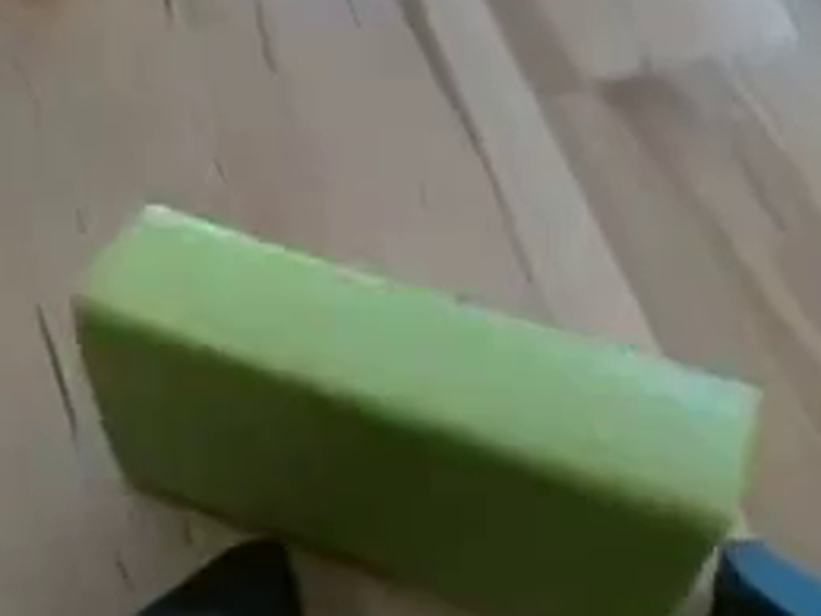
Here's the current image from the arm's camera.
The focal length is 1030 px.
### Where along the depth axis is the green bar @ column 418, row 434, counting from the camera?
7.8 cm

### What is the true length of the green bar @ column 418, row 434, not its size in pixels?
5.1 cm

